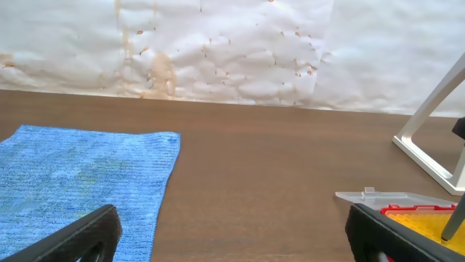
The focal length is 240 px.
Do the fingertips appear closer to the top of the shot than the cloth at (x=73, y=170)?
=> No.
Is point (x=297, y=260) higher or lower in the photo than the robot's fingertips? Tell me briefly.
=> In the photo, point (x=297, y=260) appears lower than the robot's fingertips.
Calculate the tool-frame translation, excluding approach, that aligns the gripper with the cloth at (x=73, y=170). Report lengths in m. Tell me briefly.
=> You'd move 0.243 m left and 0.133 m down.
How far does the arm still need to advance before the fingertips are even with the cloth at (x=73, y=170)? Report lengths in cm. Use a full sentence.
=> The gripper's remaining advance to be level with the cloth at (x=73, y=170) is 20.0 cm.
